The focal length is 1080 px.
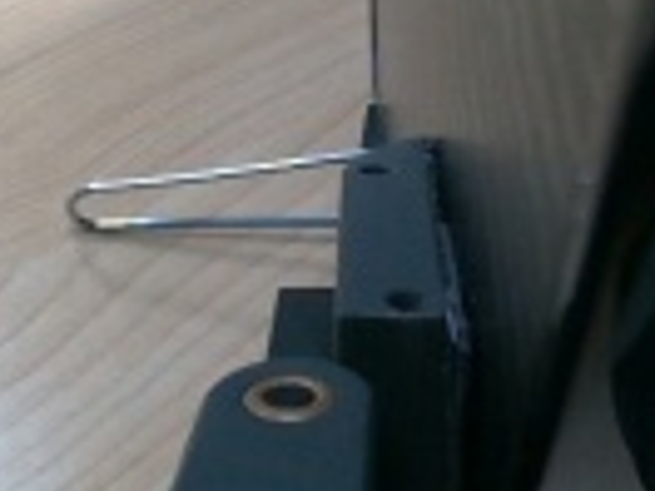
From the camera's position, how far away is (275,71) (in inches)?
11.92

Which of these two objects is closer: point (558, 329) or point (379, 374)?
point (558, 329)

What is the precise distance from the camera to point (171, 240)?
0.258 m

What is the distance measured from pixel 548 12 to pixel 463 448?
39 mm

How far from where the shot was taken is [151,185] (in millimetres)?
266

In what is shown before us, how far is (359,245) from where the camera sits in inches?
3.65

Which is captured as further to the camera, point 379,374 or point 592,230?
point 379,374

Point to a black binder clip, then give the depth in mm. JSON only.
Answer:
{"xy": [399, 295], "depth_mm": 86}

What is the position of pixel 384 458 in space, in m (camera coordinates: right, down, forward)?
(0.005, 0.017, 0.084)

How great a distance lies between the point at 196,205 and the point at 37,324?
0.168 feet

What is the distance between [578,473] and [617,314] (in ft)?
0.044

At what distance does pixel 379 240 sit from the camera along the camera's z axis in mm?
94

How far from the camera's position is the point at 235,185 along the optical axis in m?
0.274

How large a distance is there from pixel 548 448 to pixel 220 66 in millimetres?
245

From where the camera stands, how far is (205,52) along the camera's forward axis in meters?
0.300

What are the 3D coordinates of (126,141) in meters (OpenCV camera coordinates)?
(-0.050, -0.026, 0.272)

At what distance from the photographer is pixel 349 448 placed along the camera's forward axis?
7.2 cm
